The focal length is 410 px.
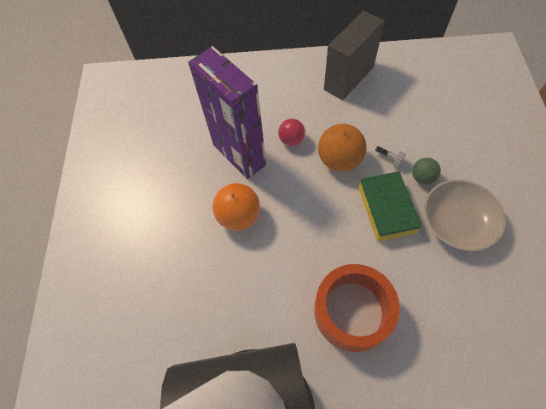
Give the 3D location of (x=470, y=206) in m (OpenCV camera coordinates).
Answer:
(0.285, 0.003, 0.595)

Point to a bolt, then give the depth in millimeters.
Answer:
(392, 155), 625 millimeters

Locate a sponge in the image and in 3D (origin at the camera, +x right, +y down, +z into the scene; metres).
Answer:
(389, 206), at (0.163, 0.003, 0.577)

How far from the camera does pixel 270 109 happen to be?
695 millimetres

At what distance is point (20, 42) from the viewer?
1711mm

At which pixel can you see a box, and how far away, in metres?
(352, 54), 0.614 metres

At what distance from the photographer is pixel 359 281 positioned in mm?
543

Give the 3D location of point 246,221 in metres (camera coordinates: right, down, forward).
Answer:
(-0.035, 0.024, 0.561)

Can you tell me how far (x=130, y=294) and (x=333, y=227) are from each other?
29.9cm

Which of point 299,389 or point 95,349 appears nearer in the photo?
point 299,389

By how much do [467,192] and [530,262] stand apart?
0.403 ft

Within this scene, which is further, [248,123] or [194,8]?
[194,8]

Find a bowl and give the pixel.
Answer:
[464,215]

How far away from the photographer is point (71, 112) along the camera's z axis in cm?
153.4

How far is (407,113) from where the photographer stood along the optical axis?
0.679m

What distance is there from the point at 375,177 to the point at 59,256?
0.472 meters

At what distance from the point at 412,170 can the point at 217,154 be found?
11.87 inches

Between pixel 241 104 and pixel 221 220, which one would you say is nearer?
pixel 241 104

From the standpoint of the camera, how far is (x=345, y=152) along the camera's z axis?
58.3 centimetres

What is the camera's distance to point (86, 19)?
1.756 metres

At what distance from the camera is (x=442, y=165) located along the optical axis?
24.89 inches
